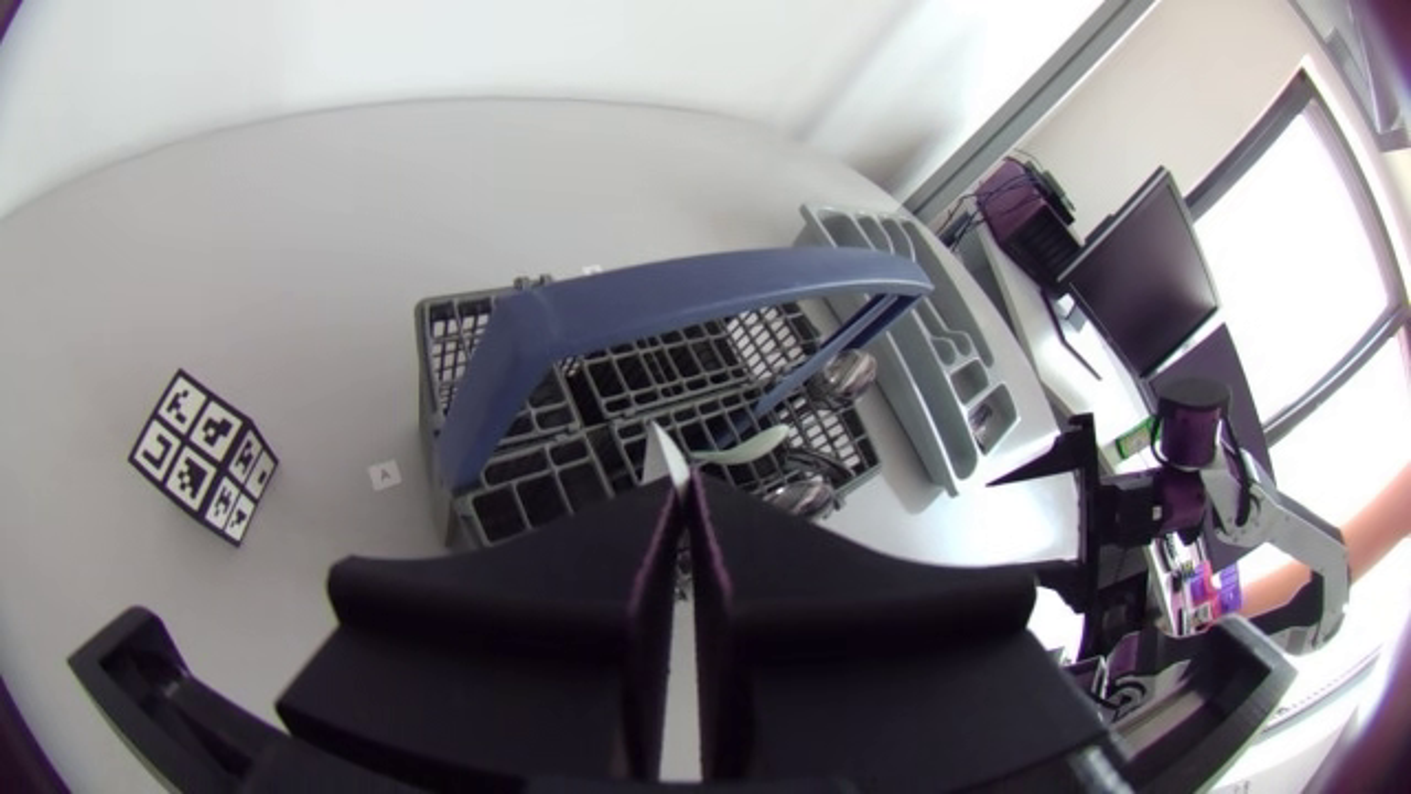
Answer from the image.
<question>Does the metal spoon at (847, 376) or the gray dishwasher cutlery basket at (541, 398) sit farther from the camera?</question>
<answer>the metal spoon</answer>
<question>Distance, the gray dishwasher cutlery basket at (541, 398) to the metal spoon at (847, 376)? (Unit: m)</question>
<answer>around 0.162 m</answer>
